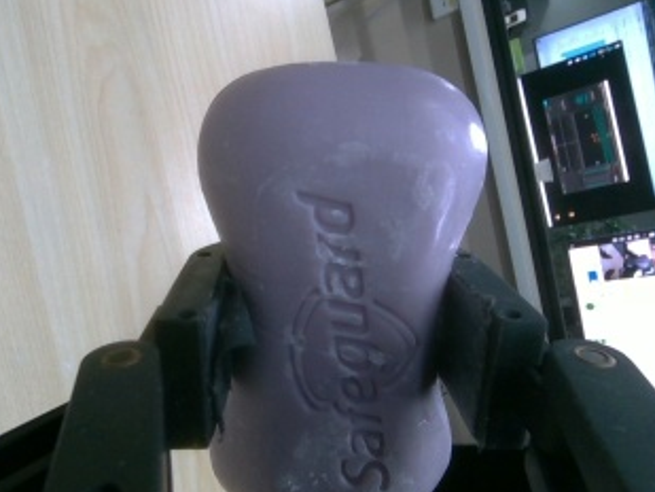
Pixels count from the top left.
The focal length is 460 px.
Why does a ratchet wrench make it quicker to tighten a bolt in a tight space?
It turns the bolt in one direction and swings back freely, so you don't have to lift it off and reposition it.

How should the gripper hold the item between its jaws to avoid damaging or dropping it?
Gently but firmly, at the narrow middle

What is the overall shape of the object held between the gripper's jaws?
Rounded bar with a narrowed waist

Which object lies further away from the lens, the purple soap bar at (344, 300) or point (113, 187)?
point (113, 187)

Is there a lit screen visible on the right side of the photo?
Yes, there is

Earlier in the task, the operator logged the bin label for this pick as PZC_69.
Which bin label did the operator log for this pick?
PZC_69

